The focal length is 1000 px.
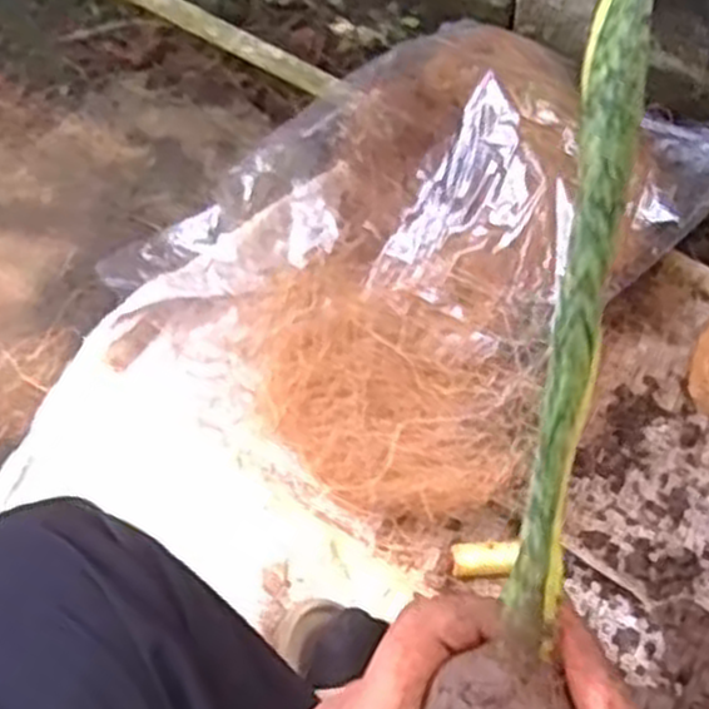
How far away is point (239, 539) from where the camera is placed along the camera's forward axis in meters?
0.771

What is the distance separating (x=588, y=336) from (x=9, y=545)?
36.4 centimetres

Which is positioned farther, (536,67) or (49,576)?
(536,67)

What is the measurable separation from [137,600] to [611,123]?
388mm

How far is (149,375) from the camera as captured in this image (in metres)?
0.835

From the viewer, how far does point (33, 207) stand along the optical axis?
0.926 meters

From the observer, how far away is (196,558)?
75.8 cm

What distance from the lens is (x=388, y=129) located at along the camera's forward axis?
0.849m

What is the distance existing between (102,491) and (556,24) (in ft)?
1.835

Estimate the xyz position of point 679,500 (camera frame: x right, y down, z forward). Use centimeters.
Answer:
(25.5, 11.4, 75.4)

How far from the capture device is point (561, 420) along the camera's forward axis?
0.836 feet

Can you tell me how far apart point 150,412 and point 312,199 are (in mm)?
229

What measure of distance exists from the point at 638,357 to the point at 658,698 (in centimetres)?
27.7

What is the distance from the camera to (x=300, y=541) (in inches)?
30.20

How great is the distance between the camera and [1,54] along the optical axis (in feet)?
3.333

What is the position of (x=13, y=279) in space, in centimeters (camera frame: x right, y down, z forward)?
(-28.8, -6.1, 89.3)

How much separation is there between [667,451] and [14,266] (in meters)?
0.572

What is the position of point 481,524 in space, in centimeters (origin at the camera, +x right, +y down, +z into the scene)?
(9.6, 12.9, 74.2)

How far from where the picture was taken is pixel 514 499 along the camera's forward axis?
2.416ft
